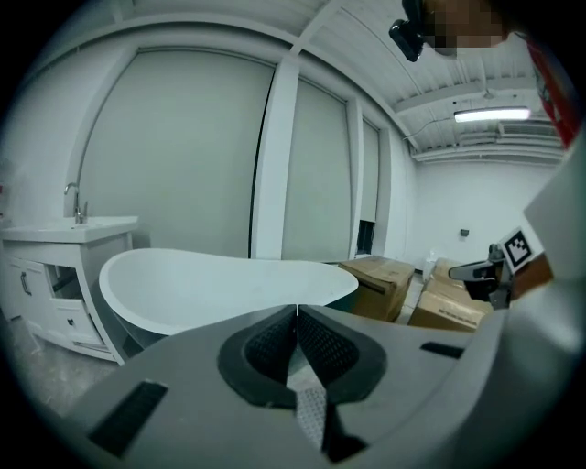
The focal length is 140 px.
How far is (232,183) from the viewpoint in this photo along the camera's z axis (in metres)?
0.97

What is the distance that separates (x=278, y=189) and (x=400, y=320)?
1729 millimetres

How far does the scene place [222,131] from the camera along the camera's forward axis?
2.839 feet

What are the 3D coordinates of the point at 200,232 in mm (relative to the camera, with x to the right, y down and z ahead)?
(-692, -12, 900)

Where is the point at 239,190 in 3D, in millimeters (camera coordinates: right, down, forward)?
(-424, -338, 999)

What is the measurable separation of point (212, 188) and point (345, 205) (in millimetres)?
1332

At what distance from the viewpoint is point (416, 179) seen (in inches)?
94.65

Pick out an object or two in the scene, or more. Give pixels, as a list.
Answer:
- tub [219, 283]

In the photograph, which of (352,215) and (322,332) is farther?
(352,215)

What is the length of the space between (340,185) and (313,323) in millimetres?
1572

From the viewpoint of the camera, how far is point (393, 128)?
176.9 centimetres

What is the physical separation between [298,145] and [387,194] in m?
1.57

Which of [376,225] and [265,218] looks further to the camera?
[376,225]

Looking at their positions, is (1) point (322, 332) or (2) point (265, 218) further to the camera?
(2) point (265, 218)

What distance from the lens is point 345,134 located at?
1437 mm

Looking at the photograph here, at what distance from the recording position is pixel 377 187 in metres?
1.95

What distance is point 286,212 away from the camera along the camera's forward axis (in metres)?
1.17

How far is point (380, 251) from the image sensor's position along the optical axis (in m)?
1.97
